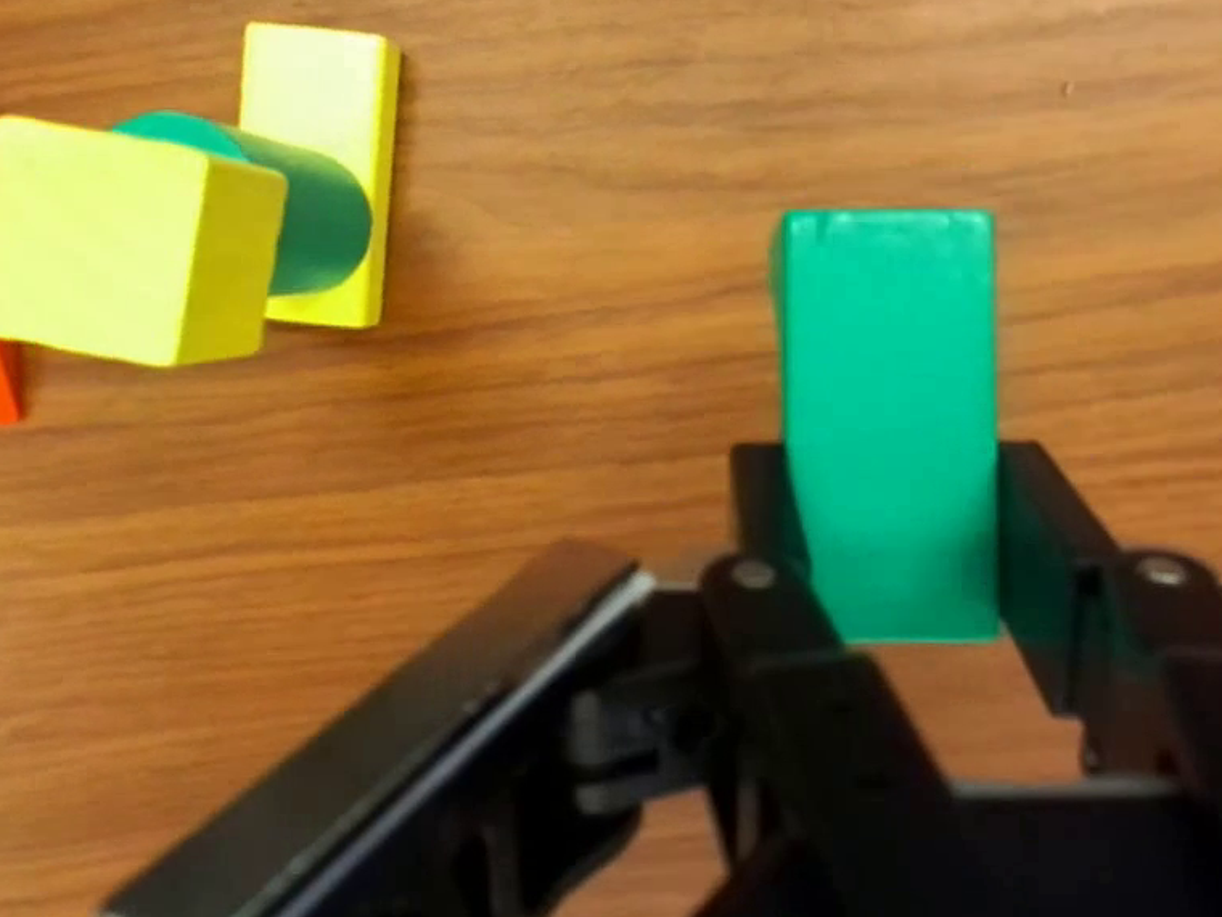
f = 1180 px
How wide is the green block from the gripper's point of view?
2.9 centimetres

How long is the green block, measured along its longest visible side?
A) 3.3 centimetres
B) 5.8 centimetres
B

